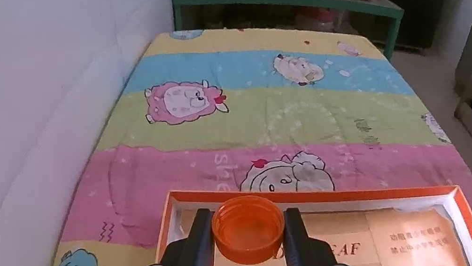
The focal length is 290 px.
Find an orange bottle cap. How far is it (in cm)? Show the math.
Pixel: (248, 224)
Edges: (247, 195), (247, 264)
Apparent size = 264 - 195 = 69 px
Real size: about 2.9 cm
Distance from the camera = focal length * real size / apparent size = 290 * 2.9 / 69 = 12.2 cm
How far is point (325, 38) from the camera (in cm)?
59.5
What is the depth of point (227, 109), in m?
0.382
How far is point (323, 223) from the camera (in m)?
0.254
